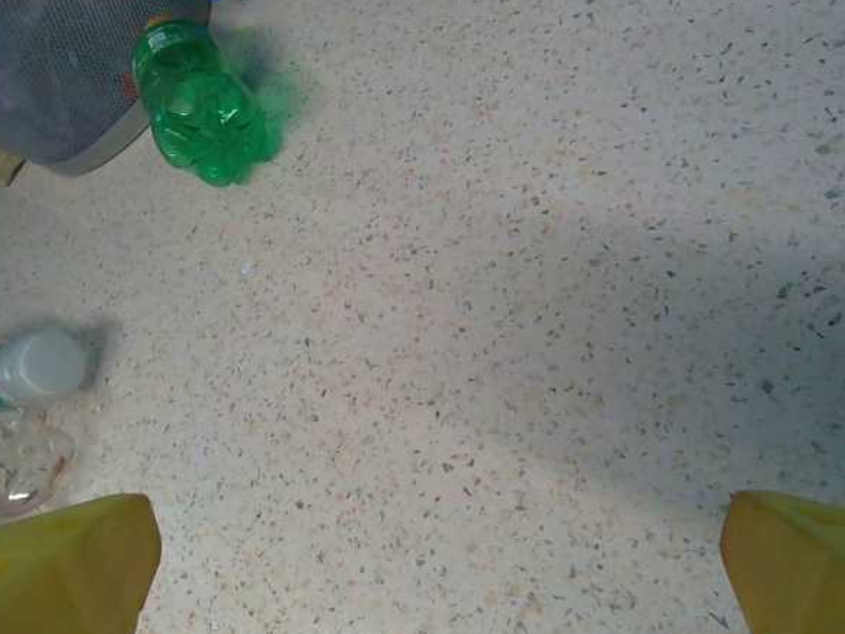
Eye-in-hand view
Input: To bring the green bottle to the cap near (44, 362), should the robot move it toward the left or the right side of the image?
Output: left
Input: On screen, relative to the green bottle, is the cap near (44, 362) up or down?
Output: down
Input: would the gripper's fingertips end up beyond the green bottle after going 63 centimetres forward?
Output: yes
